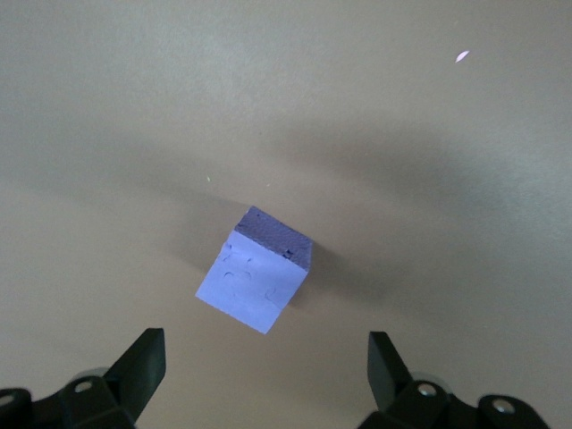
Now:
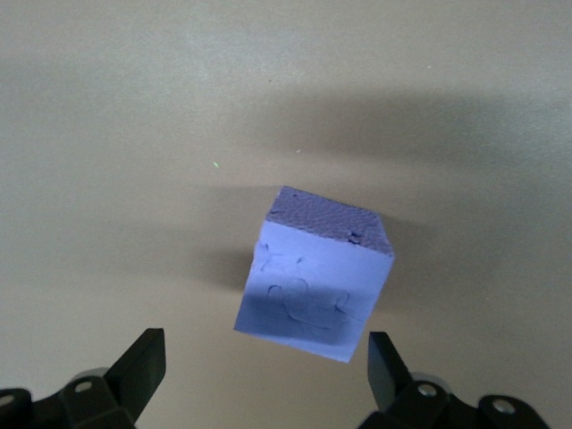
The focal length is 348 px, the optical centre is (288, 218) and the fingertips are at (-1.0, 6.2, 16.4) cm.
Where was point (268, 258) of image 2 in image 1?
[229, 254]
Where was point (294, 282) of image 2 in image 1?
[242, 273]
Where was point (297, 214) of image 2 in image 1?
[255, 229]
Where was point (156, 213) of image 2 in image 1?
[155, 202]
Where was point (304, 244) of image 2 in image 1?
[254, 251]
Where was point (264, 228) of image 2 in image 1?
[231, 234]
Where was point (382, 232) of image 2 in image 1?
[309, 254]
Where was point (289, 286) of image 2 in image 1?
[238, 275]
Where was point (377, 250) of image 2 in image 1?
[299, 265]
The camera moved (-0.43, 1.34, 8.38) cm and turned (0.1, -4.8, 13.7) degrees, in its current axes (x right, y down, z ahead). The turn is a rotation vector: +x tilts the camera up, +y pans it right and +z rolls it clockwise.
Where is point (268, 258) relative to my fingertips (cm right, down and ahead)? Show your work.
Same point in image 1: (229, 254)
Lens distortion: small
Without the rotation = (229, 254) rotated by (-0.1, 4.8, -13.7) degrees = (268, 264)
Shift in y = 264 - 258 = 6 px, too small to triangulate
Depth by eye: about 15.5 cm
Right of the camera = (x - centre x) * depth / focal length = (268 - 288) * 15.5 / 348 = -0.9 cm
Down from the camera = (y - centre y) * depth / focal length = (258 - 218) * 15.5 / 348 = 1.8 cm
From the fingertips = (right, down, depth) - fingertips = (-0.9, 1.8, 15.5) - (-1.0, 6.2, 16.4) = (0.1, -4.4, -0.9) cm
Between the fingers? no
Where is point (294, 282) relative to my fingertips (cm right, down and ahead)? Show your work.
Same point in image 1: (242, 273)
Lens distortion: small
Without the rotation = (242, 273) rotated by (-0.1, 4.8, -13.7) degrees = (285, 279)
Shift in x = 285 - 294 = -9 px, too small to triangulate
Depth by eye: about 15.8 cm
Right of the camera = (x - centre x) * depth / focal length = (294 - 288) * 15.8 / 348 = 0.3 cm
Down from the camera = (y - centre y) * depth / focal length = (282 - 218) * 15.8 / 348 = 2.9 cm
From the fingertips = (right, down, depth) - fingertips = (0.3, 2.9, 15.8) - (-1.0, 6.2, 16.4) = (1.3, -3.3, -0.6) cm
Between the fingers? no
